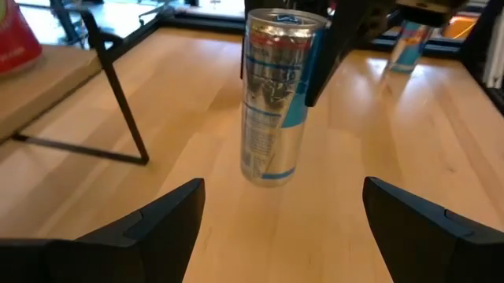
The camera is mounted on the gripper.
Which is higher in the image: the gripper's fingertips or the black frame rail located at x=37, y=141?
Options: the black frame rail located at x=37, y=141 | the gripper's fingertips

the black frame rail located at x=37, y=141

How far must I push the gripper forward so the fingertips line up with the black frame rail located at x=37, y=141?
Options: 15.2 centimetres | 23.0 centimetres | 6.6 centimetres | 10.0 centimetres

23.0 centimetres

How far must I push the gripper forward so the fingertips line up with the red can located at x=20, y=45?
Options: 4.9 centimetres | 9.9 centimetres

9.9 centimetres

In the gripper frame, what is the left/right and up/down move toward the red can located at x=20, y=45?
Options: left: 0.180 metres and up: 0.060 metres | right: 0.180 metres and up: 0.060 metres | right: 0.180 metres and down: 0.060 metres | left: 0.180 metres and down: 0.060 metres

left: 0.180 metres and up: 0.060 metres

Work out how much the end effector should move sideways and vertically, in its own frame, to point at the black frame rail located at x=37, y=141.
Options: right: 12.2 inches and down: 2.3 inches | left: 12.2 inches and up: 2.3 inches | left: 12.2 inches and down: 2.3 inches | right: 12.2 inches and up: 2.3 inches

left: 12.2 inches and down: 2.3 inches

